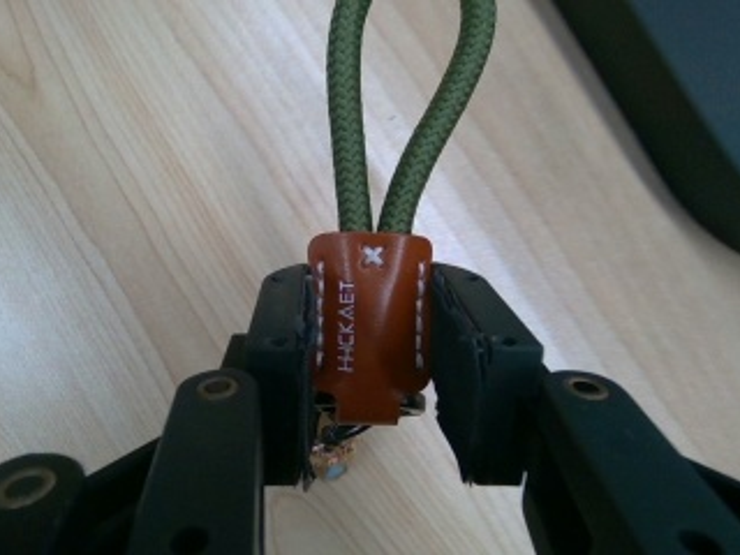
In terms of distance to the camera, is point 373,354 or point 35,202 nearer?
point 373,354

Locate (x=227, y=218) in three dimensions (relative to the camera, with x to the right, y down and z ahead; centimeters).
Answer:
(-5.1, -2.1, 17.6)

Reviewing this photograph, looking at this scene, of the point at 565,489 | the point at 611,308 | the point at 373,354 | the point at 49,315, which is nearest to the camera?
the point at 565,489

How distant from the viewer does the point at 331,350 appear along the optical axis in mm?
94

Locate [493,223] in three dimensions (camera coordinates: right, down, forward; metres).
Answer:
(0.044, -0.020, 0.187)

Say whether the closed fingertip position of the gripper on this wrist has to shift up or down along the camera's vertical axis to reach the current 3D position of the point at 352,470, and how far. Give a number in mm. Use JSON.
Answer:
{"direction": "down", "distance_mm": 61}

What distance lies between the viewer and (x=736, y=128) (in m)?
0.20

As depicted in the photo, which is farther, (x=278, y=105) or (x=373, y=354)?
(x=278, y=105)

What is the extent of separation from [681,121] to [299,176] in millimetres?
129

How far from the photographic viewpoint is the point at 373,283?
9.3cm

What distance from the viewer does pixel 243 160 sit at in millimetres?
179

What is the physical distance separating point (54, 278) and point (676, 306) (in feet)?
0.73

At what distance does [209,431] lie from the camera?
0.06 m

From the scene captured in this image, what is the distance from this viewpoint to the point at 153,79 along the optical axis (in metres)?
0.18

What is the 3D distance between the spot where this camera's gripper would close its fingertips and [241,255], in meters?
0.08

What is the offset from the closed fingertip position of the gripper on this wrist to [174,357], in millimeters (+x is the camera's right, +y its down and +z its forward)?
(-68, 22, 58)

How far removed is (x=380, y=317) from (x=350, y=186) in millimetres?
26

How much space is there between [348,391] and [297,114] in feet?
0.40

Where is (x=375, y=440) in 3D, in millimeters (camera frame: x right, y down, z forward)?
(2, 57, 176)

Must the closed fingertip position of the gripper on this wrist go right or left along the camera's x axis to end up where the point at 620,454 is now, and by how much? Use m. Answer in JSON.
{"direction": "right", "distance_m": 0.029}

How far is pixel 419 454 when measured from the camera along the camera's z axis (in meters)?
0.18

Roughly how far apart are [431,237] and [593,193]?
0.06 metres

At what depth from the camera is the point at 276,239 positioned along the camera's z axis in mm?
178

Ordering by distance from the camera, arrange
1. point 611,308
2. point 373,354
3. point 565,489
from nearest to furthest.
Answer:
point 565,489 → point 373,354 → point 611,308

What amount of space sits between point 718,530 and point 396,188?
0.223 ft

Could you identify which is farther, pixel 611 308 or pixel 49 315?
pixel 611 308

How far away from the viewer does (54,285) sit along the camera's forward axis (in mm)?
168
